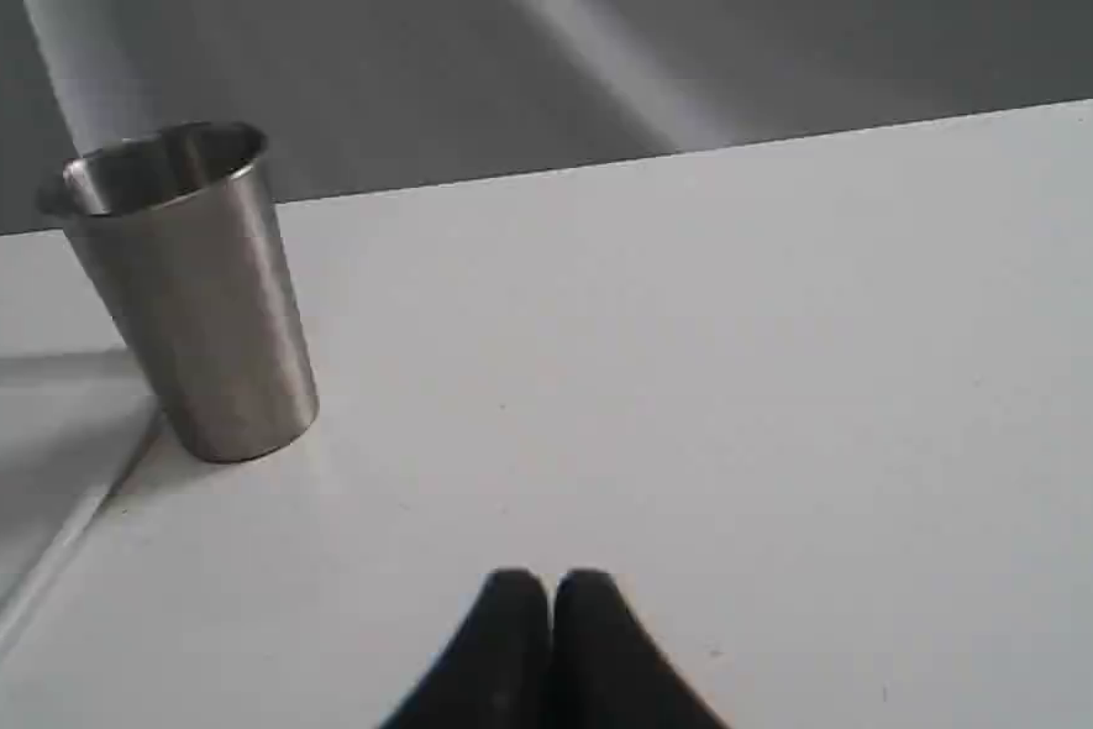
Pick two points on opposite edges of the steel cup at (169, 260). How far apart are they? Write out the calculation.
Physical span ~ 13.7 cm
Endpoints: (145, 138), (209, 460)
Span in the image = sqrt((209 - 145)**2 + (460 - 138)**2) = 328 px
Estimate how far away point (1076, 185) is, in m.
0.570
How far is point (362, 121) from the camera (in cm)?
121.6
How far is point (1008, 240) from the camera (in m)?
0.534
